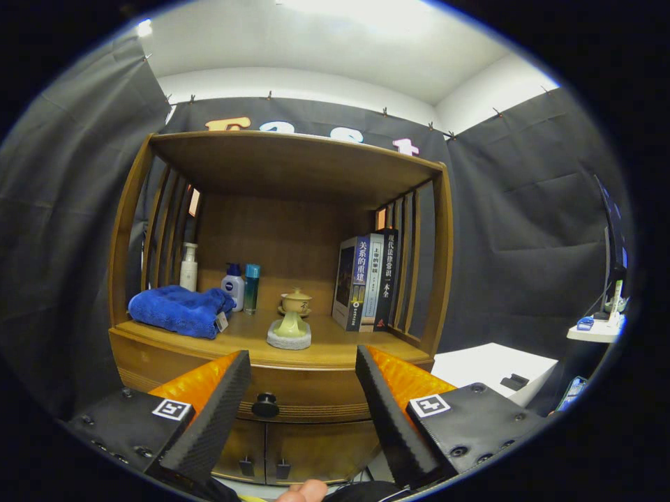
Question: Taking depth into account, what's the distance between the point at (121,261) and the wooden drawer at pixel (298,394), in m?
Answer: 0.387 m

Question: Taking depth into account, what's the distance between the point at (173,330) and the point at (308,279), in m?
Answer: 0.437 m

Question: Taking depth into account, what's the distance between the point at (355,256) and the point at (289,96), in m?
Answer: 1.776 m

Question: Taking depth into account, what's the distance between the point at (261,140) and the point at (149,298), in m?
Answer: 0.379 m

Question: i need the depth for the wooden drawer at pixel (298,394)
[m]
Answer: 0.281 m

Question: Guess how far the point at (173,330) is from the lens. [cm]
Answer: 29.6 cm

